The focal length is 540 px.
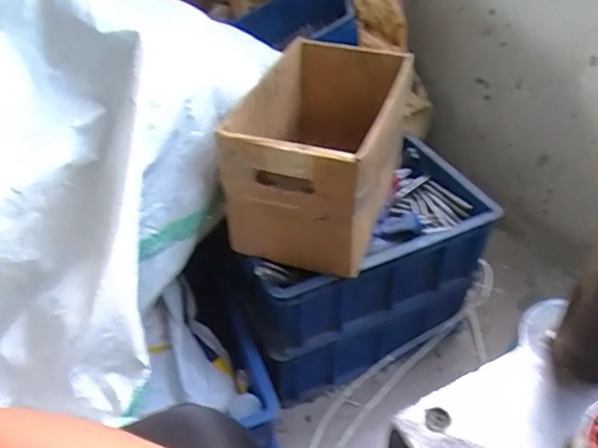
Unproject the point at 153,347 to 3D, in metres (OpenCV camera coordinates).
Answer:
(-0.222, 0.189, 0.846)

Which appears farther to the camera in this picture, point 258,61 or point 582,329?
point 258,61

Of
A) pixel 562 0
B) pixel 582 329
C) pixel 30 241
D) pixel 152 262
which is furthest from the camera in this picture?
pixel 562 0

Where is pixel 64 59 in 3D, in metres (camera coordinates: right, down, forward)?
(-0.311, -0.219, 0.745)

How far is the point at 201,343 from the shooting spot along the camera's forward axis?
34.85 inches

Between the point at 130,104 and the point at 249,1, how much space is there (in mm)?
963

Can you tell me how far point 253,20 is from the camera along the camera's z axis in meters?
1.433

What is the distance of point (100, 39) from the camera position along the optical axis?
68.9 centimetres

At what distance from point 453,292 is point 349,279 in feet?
0.822

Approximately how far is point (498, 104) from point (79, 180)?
0.980m

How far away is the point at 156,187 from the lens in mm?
694

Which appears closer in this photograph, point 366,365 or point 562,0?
point 366,365

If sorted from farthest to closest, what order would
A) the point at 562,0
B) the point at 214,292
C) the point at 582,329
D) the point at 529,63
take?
1. the point at 529,63
2. the point at 562,0
3. the point at 214,292
4. the point at 582,329

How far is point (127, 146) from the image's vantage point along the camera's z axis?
61.3 centimetres

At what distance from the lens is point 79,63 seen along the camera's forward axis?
0.748m

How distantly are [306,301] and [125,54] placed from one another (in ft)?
1.310

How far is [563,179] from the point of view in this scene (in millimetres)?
1147

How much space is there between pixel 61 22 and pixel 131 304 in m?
0.363

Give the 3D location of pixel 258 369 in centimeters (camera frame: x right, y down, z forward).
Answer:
(-6.1, 22.3, 84.1)

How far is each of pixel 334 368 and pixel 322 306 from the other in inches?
7.03

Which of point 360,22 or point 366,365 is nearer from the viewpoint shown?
point 366,365

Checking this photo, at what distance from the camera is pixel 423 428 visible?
1.380 feet

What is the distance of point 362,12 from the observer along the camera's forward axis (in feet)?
3.738
